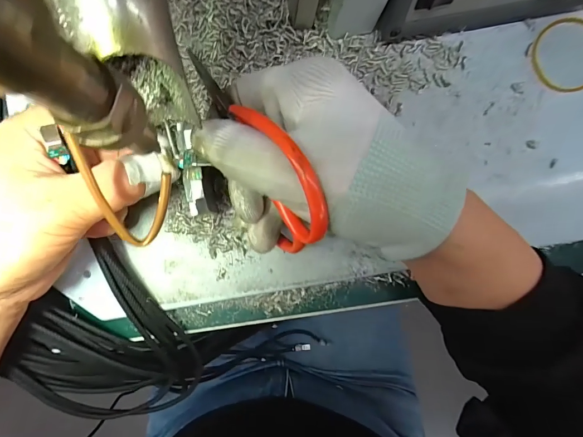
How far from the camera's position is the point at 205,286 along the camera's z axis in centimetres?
21.0

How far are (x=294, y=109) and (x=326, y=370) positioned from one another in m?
0.357

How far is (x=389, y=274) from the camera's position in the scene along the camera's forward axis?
0.231 meters

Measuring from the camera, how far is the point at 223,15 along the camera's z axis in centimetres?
21.3

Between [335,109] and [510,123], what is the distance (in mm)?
147

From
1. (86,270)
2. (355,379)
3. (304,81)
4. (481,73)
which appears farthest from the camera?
(355,379)

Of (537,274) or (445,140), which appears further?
(445,140)

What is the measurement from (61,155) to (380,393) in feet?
1.343

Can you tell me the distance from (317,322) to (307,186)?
1.061ft

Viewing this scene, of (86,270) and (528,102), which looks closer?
(86,270)

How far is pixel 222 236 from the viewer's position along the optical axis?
0.694 ft

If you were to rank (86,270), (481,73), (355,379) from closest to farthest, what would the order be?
(86,270) < (481,73) < (355,379)

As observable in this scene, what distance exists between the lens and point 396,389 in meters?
0.411

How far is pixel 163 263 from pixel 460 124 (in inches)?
8.28

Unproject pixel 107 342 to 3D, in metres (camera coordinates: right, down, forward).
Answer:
(-0.128, 0.086, 0.217)

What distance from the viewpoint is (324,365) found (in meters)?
0.425

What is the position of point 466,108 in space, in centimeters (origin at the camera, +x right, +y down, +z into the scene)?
(11.0, -6.9, 22.5)

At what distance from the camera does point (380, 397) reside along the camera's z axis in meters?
0.398

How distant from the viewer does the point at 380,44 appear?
221 mm

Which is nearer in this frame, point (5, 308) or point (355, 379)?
point (5, 308)

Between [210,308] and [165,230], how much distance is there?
62 millimetres

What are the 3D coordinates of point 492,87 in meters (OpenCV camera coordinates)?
(0.126, -0.083, 0.227)

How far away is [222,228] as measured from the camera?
0.693ft
